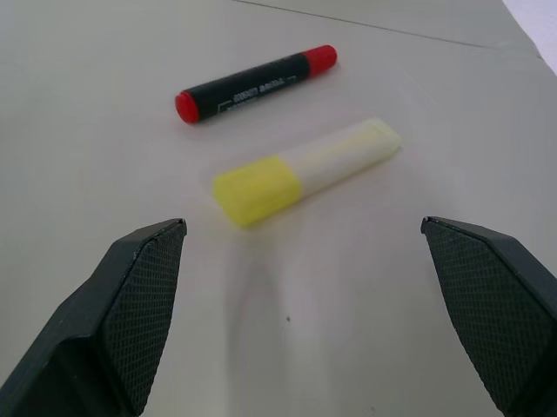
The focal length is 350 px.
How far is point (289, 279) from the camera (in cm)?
14.7
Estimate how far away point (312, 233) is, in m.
0.16
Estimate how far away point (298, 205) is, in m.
0.17
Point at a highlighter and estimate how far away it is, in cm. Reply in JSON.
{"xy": [305, 169], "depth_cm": 16.6}
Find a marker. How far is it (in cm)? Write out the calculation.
Position in the image: (257, 82)
Edge pixels: (252, 68), (261, 97)
Size in the image = sqrt((261 - 252)^2 + (97 - 68)^2) = 30 px
True size: about 1.8 cm
Depth = focal length * true size / size in the image = 350 * 1.8 / 30 = 21.0 cm
